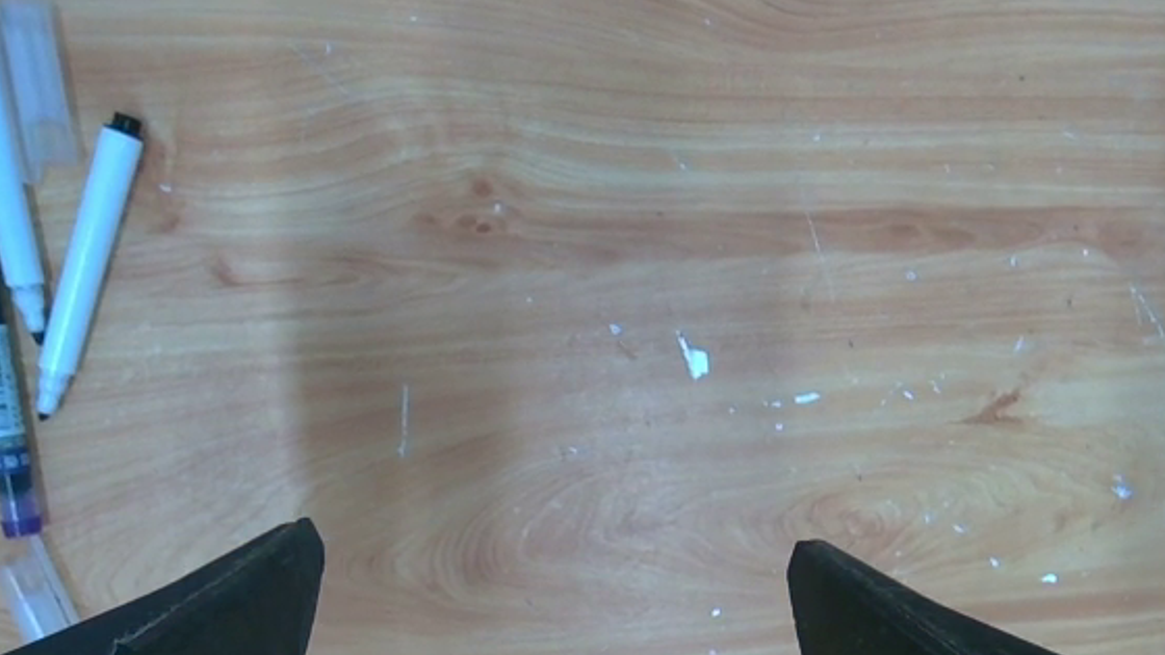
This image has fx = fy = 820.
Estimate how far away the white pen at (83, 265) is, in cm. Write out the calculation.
Physical span ≈ 8.4 cm
Edges: (40, 416), (127, 116)
Span in pixels = √((127 − 40)² + (416 − 116)²) = 312 px
Distance = focal length × physical span / span in pixels = 820 × 8.4 / 312 = 22.1 cm
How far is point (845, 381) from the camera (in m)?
0.273
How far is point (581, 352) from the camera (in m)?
0.254
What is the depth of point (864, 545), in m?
0.285
